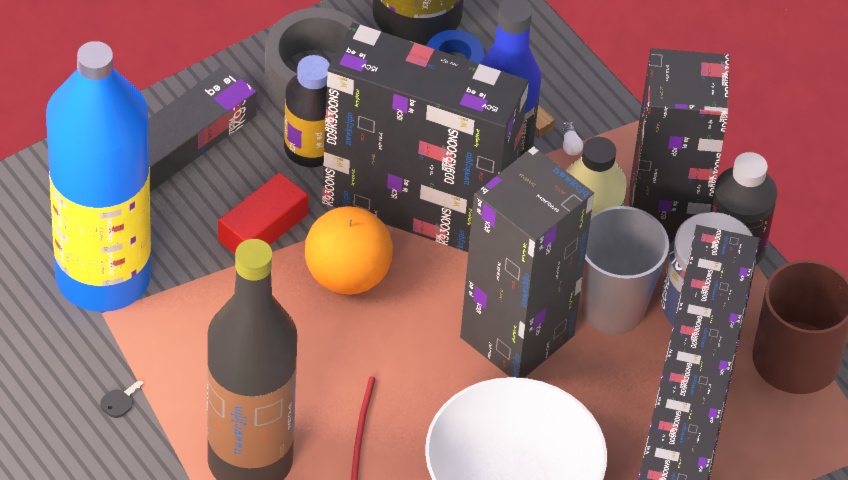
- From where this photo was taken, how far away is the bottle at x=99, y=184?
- Estimated at 3.12 m.
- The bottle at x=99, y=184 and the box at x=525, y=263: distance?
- 0.38 m
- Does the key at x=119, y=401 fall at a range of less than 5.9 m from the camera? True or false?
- true
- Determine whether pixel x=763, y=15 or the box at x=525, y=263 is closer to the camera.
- The box at x=525, y=263 is closer.
